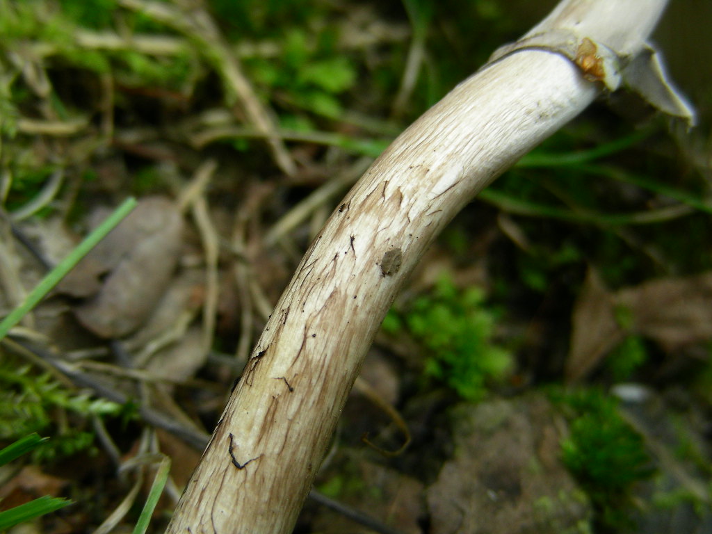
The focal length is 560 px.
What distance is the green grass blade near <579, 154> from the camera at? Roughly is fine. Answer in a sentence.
It's about 9 cm away.

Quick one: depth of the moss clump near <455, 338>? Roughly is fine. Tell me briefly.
Looks like 9 cm.

